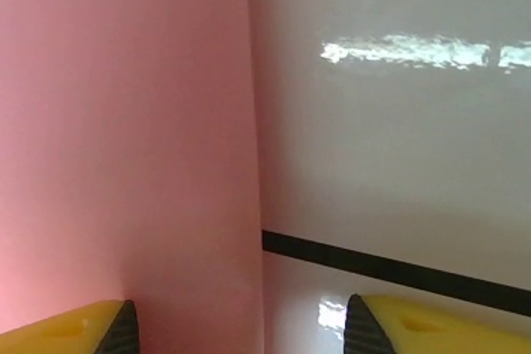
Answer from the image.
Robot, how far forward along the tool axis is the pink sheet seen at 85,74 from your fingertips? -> roughly 4 centimeters
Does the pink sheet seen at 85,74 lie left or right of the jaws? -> left
